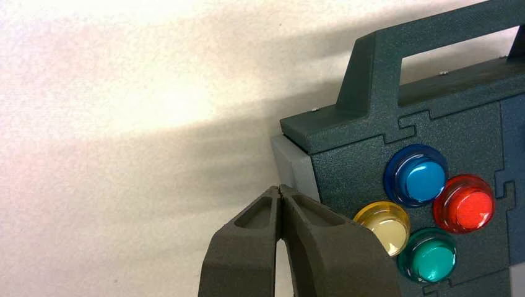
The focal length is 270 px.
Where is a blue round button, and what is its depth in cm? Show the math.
Location: (414, 179)
Edges: (408, 205), (423, 145)
Size in the image = √((423 − 408)² + (205 − 145)²) = 62 px
Physical size ≈ 3.0 cm
Distance from the camera = focal length × physical size ÷ size in the image = 270 × 3.0 ÷ 62 = 13.1 cm
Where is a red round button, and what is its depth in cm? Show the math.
Location: (465, 202)
Edges: (464, 174), (464, 232)
Size in the image = 232 − 174 = 58 px
Physical size ≈ 2.9 cm
Distance from the camera = focal length × physical size ÷ size in the image = 270 × 2.9 ÷ 58 = 13.5 cm
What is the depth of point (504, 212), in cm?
14.4
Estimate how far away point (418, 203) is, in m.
0.128
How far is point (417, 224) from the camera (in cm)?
13.9
